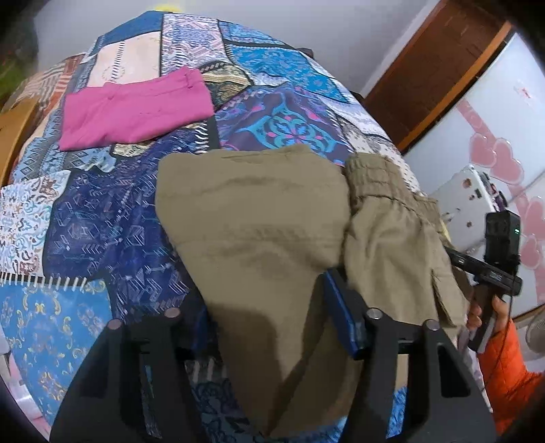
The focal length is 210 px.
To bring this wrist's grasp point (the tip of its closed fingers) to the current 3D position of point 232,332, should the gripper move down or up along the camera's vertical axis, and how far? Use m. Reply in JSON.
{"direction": "down", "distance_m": 0.019}

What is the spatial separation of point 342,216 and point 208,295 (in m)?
0.095

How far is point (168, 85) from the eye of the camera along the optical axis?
281 mm

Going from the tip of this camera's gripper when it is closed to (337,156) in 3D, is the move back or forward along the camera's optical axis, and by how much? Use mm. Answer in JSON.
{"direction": "forward", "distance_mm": 102}

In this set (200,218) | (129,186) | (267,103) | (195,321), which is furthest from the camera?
(267,103)

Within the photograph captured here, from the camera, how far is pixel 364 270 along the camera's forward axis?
10.8 cm

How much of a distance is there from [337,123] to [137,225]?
0.291 metres

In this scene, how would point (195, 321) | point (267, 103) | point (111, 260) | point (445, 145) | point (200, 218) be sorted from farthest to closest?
point (445, 145)
point (267, 103)
point (111, 260)
point (200, 218)
point (195, 321)

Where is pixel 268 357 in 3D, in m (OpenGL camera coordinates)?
(-0.002, -0.066, -0.085)

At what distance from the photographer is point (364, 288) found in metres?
0.102

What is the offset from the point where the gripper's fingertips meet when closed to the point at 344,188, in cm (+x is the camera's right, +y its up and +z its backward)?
(5.5, 5.9, -2.3)

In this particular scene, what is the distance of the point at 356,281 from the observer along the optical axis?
102 millimetres

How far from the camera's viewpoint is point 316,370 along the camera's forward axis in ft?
0.271

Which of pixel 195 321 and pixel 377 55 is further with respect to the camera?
pixel 377 55

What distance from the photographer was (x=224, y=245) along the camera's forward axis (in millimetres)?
104

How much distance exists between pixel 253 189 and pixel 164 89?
311 millimetres

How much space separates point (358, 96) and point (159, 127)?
2475 mm

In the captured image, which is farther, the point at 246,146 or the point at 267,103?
the point at 267,103

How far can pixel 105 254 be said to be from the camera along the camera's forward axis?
137 millimetres

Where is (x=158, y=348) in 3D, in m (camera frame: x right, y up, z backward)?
(-0.038, -0.043, -0.052)

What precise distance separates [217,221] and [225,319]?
0.165 ft

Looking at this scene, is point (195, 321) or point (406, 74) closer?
point (195, 321)

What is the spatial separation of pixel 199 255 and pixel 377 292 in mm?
99

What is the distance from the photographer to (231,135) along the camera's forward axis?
190 mm

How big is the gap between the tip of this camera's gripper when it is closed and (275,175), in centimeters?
6.5

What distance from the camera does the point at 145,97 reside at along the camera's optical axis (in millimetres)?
258

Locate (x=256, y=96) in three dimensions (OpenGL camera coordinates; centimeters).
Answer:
(-2.2, 16.1, -23.9)
